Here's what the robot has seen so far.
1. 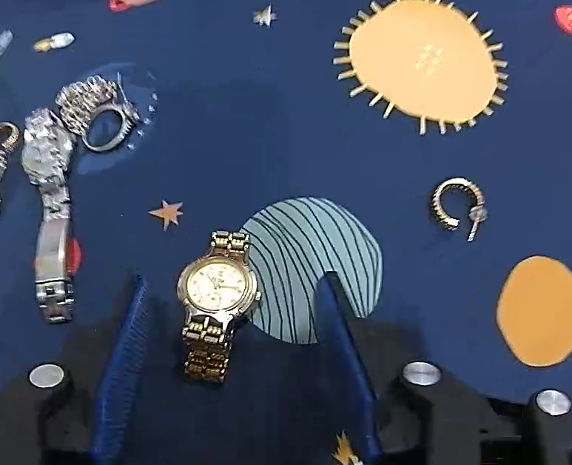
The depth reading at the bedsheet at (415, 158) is 15 cm.
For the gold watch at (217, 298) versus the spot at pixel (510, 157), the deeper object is the spot at pixel (510, 157).
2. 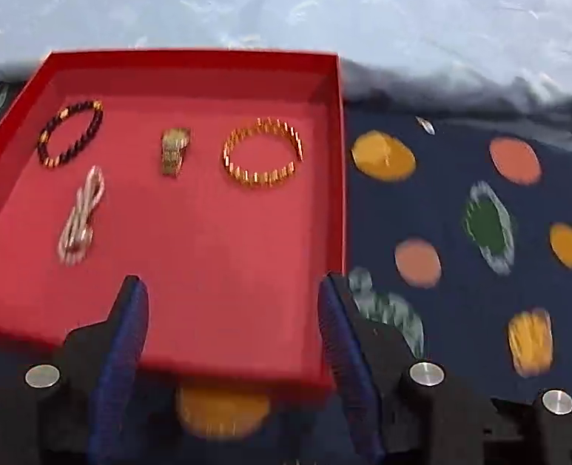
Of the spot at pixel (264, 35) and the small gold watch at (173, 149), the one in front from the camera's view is the small gold watch at (173, 149).
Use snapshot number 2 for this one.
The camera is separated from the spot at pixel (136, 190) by 31 cm.
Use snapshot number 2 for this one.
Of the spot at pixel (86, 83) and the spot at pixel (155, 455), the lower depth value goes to the spot at pixel (155, 455).
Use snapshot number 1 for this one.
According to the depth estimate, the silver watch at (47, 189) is 16 cm from the camera.
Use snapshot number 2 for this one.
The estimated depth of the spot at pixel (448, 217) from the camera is 30 cm.
